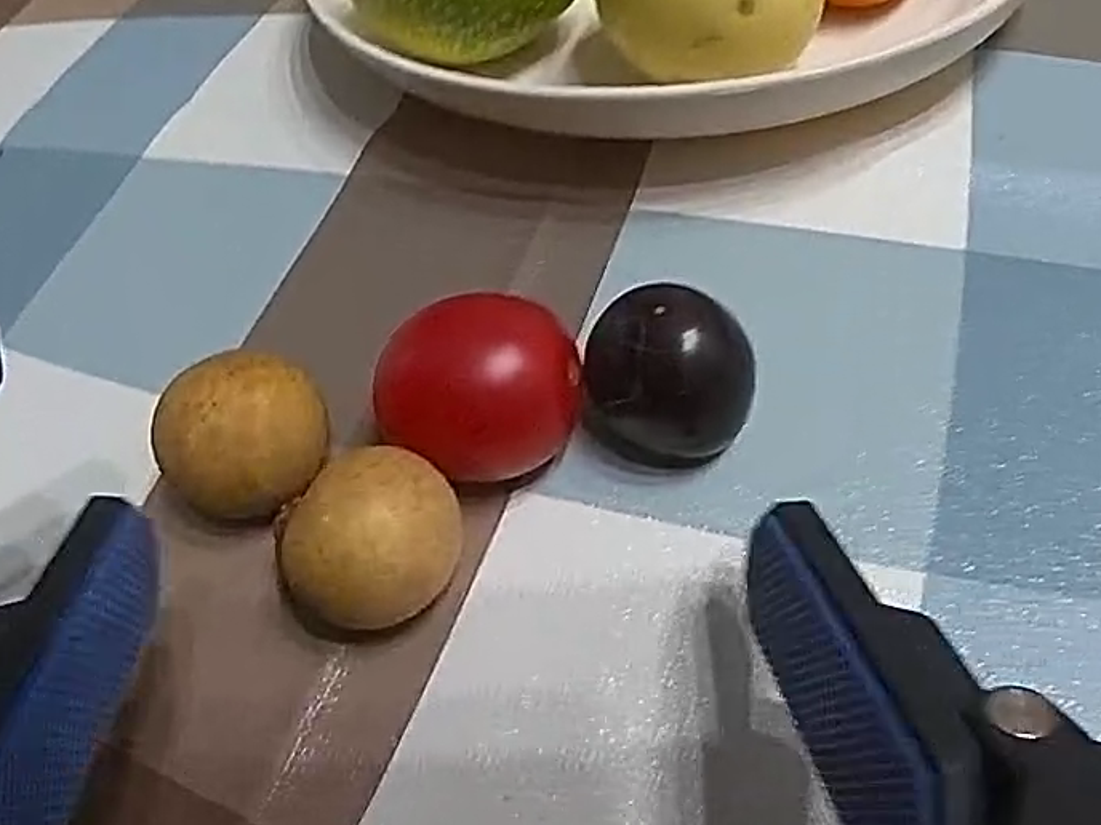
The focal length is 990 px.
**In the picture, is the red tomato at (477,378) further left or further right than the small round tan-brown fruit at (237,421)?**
right

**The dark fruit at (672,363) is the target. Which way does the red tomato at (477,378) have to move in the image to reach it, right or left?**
right

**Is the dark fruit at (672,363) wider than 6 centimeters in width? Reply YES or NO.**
NO

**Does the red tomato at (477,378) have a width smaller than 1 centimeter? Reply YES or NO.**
NO

